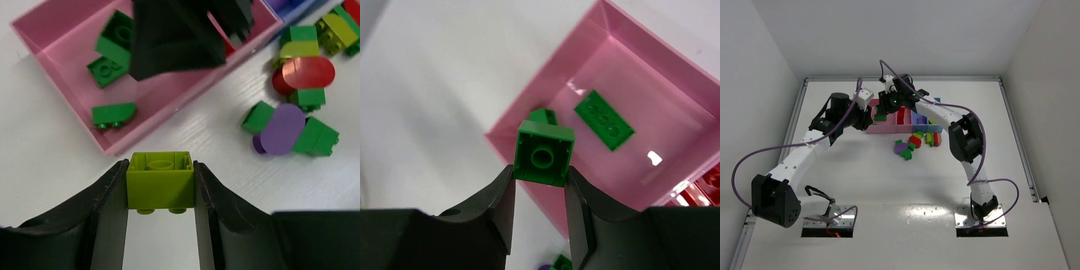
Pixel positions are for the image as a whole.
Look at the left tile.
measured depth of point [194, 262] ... 0.33m
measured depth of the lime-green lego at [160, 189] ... 0.13m
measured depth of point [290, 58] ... 0.33m
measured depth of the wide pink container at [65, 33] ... 0.35m
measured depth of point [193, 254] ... 0.33m
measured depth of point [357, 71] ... 0.36m
